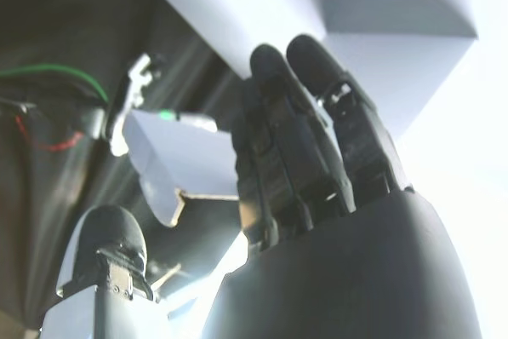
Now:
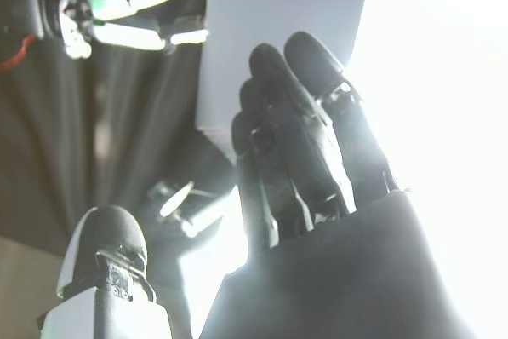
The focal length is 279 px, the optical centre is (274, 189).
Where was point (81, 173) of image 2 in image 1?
[56, 243]
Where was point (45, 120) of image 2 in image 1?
[41, 189]
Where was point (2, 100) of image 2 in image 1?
[6, 165]
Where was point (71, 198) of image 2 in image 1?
[36, 266]
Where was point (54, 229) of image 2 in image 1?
[5, 297]
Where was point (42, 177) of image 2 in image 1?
[15, 241]
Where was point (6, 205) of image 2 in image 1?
out of view
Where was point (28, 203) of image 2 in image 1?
out of view
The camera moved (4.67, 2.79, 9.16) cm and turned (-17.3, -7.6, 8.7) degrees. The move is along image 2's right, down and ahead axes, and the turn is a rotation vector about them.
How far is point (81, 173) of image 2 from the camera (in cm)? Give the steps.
Same point in image 1: (56, 243)
Lens distortion: small
Without the rotation = (56, 243) rotated by (17.3, 7.6, -8.7) degrees = (118, 183)
Disparity in x = 118 − 81 = 37 px
Pixels from centre = 118 − 274 = -156 px
Depth = (focal length × move right − pixels from centre × move ahead) ÷ disparity = (279 × 4.67 − (-156) × 9.16) ÷ 37 = (1302.93 − (-1428.96)) ÷ 37 = 2731.89 ÷ 37 = 73.8 cm
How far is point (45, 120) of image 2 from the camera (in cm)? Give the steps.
Same point in image 1: (41, 189)
Lens distortion: small
Without the rotation = (41, 189) rotated by (17.3, 7.6, -8.7) degrees = (89, 138)
Disparity in x = 89 − 45 = 44 px
Pixels from centre = 89 − 274 = -185 px
Depth = (focal length × move right − pixels from centre × move ahead) ÷ disparity = (279 × 4.67 − (-185) × 9.16) ÷ 44 = (1302.93 − (-1694.6)) ÷ 44 = 2997.53 ÷ 44 = 68.1 cm
